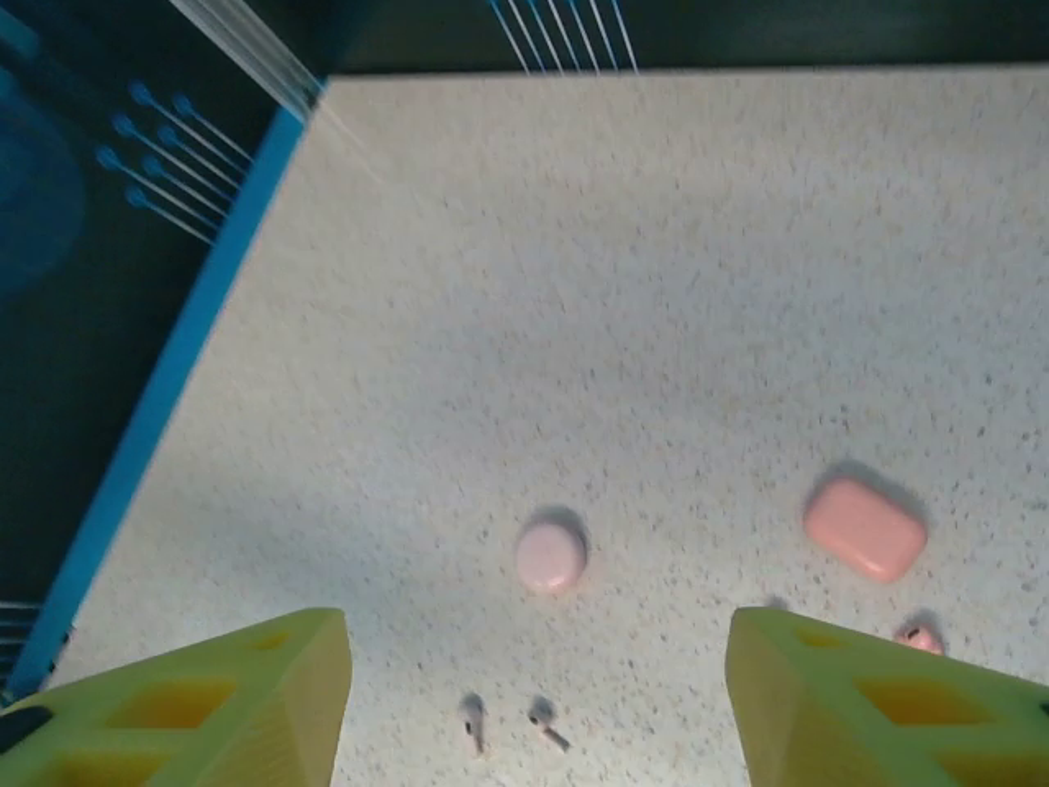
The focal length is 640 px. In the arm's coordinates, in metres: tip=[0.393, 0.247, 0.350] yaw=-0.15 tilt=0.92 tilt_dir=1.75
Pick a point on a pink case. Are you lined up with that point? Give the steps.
Pink case: at (849, 520)
Where the gripper would land if lowered vertically: (760, 658)
Offset right in the image ≈ 0.061 m
Offset up in the image ≈ 0.072 m
Image right, in the arm's axes = (cos(yaw), sin(yaw)) = (cos(-0.15), sin(-0.15)) = (0.989, -0.149)
Image up, in the arm's axes = (-sin(yaw), cos(yaw)) = (0.149, 0.989)
Move = offset right × image right + offset up × image up = 0.061 × (0.989, -0.149) + 0.072 × (0.149, 0.989) = (0.071, 0.062) m
Goal = tip + move = (0.393, 0.247) + (0.071, 0.062) = (0.464, 0.309) m
Distance to move = √(0.071² + 0.062²) = 0.094 m
Lined up (within 0.02 m)? 0.094 ≥ 0.02, so no
